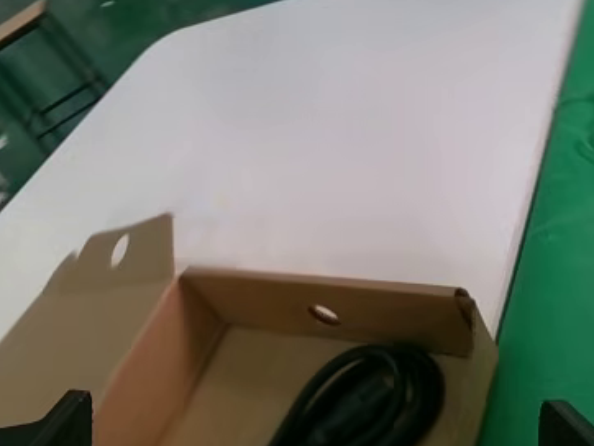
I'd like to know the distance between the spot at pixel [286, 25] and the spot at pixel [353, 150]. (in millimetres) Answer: 246
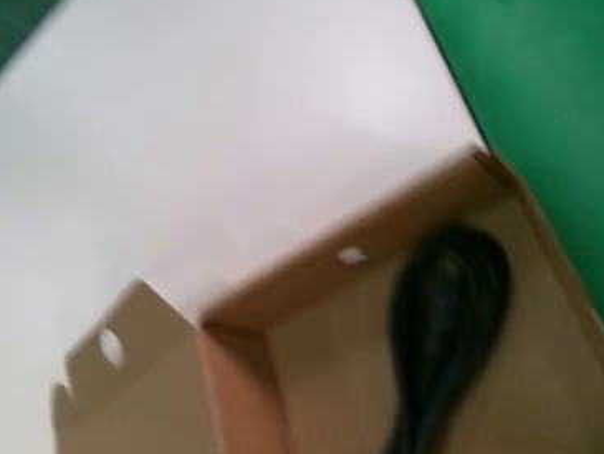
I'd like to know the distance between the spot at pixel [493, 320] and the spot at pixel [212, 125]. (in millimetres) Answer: 239
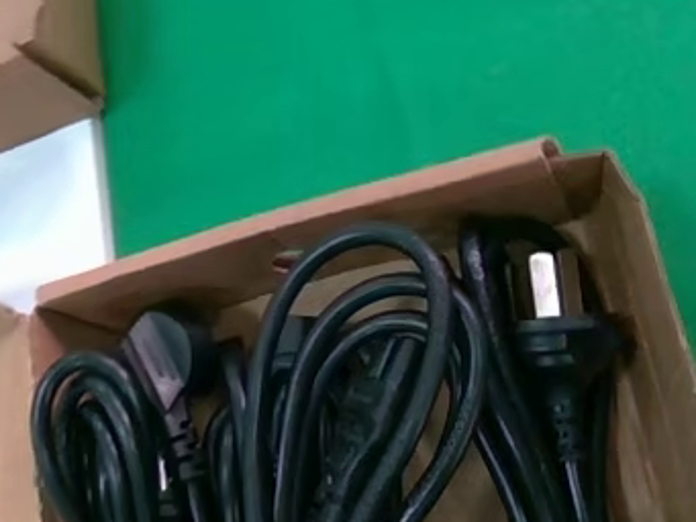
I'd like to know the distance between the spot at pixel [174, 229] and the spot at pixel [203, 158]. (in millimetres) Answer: 30
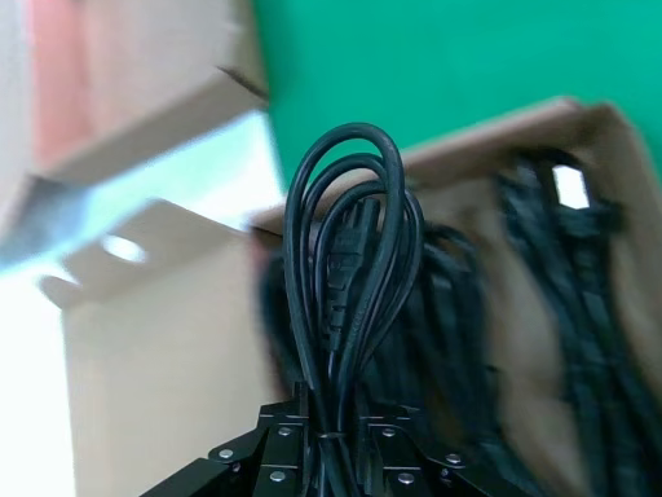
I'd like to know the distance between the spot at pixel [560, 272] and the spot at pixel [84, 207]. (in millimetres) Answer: 344
